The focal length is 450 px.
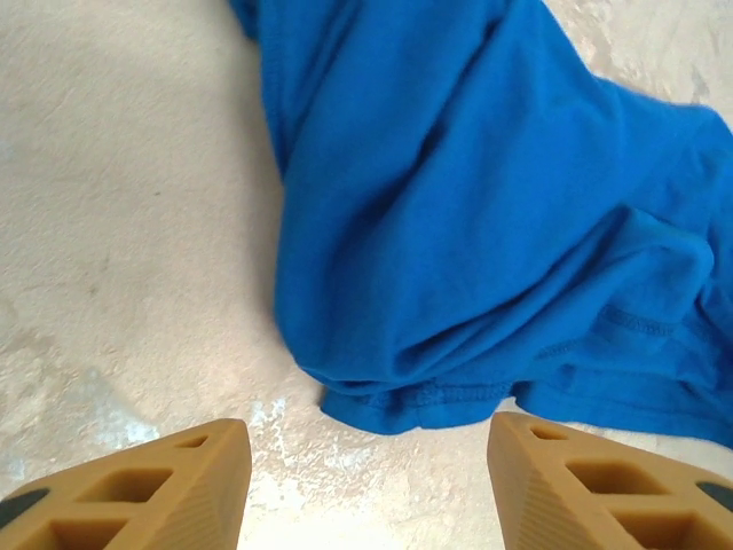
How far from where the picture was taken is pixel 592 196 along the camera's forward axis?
0.19 metres

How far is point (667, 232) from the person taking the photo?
19.7cm

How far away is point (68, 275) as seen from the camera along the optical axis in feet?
0.49

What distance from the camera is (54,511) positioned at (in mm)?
60

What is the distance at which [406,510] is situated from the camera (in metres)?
0.21

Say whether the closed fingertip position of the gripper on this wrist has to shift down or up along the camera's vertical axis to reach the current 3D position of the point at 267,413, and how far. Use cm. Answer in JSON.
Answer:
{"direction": "down", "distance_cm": 2.2}

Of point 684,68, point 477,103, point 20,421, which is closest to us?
point 20,421

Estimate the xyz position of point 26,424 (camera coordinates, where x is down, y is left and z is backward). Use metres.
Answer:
(0.049, 0.107, -0.141)

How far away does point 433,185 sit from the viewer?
16.4 centimetres

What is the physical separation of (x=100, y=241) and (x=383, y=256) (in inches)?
3.93

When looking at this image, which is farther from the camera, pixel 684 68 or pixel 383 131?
pixel 684 68

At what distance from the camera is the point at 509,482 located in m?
0.08

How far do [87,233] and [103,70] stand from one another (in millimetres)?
60

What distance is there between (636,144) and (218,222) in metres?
0.19

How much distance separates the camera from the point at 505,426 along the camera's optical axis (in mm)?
84

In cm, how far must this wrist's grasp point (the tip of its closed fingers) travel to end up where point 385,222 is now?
8.7

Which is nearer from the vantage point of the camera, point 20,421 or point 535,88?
point 20,421

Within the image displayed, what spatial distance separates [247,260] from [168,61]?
0.08 metres

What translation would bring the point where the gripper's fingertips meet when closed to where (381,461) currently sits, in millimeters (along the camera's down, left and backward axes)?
(52, -8, -109)

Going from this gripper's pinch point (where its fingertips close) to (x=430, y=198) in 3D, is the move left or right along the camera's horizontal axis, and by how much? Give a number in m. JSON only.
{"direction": "right", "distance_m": 0.024}

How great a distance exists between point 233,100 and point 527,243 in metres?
0.13

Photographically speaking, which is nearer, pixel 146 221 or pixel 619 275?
pixel 146 221

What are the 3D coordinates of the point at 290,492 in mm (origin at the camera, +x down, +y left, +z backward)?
(90, 29, -181)

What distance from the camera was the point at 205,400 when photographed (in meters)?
0.17

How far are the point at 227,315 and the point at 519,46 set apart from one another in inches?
6.17

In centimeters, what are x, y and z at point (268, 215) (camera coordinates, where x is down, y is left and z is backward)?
(-2.3, 3.9, -18.6)

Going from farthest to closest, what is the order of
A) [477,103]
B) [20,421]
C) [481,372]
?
[481,372], [477,103], [20,421]
